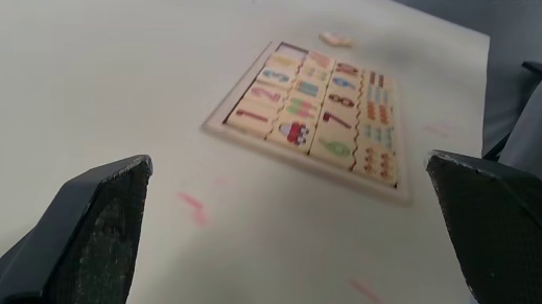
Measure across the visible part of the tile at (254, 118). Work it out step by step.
Real span ≈ 2.6 cm
Endpoints: (233, 111), (272, 124)
Apparent span = √((272 − 233)² + (124 − 111)²) = 41 px
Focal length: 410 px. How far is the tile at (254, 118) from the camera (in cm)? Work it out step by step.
Depth = focal length × real span ÷ apparent span = 410 × 2.6 ÷ 41 = 26.0 cm
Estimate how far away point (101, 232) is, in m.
0.070
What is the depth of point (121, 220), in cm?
8.0
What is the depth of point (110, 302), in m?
0.073
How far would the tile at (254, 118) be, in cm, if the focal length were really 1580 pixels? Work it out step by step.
Depth = focal length × real span ÷ apparent span = 1580 × 2.6 ÷ 41 = 100.2 cm
